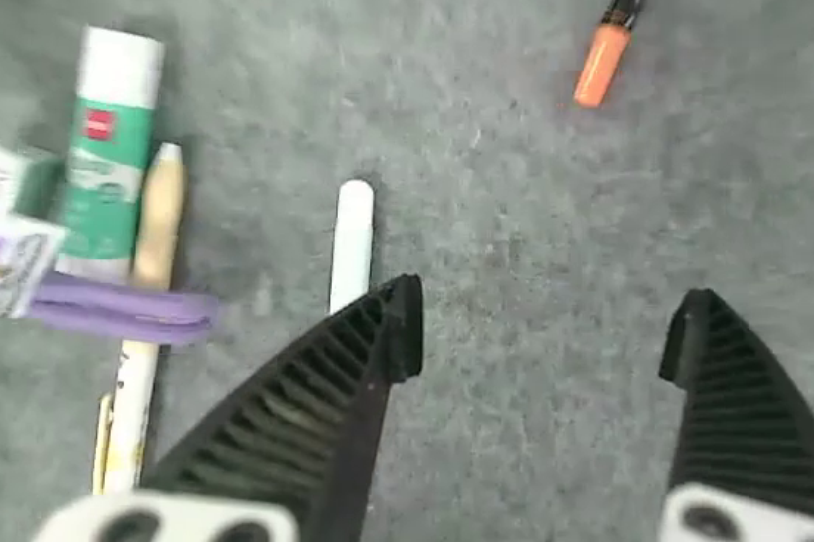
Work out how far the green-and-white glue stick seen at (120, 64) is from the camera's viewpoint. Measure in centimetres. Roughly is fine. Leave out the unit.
20
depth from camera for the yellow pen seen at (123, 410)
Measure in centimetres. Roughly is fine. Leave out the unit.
21
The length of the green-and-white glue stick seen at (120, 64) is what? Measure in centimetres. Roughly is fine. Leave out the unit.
7
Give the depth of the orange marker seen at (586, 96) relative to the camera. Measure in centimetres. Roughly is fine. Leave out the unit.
22
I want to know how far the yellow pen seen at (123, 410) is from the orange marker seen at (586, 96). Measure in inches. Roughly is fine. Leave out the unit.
7
